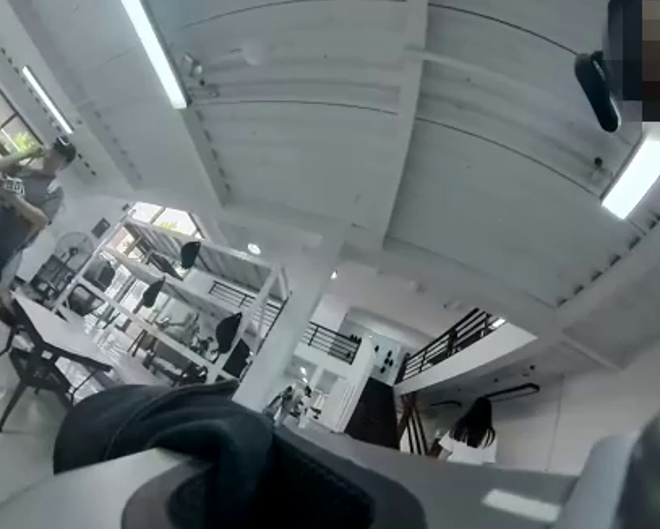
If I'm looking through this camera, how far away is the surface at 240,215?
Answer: About 2.80 metres
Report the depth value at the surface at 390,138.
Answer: About 1.82 metres
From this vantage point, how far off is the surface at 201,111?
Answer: About 2.04 metres
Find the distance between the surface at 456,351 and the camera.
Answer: About 4.99 metres
